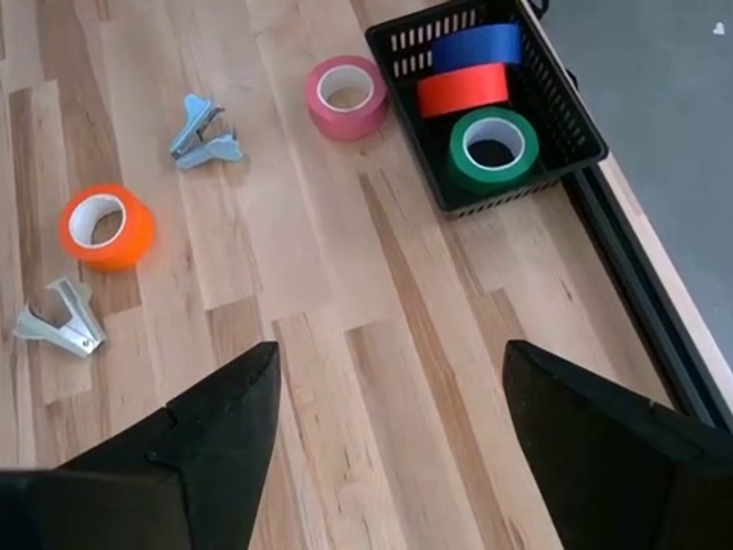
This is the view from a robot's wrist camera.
Query: In this picture, how far from the camera is the surface at (51, 164)? A rough figure will do.
Result: Measured from the camera, the surface at (51, 164) is 40 cm away.
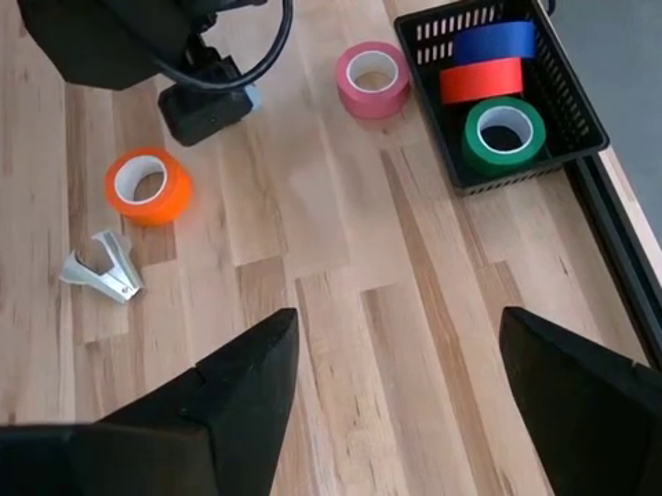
Query: In this picture, how far from the camera is the surface at (429, 166)? A rough figure will do.
Result: Measured from the camera, the surface at (429, 166) is 36 cm away.
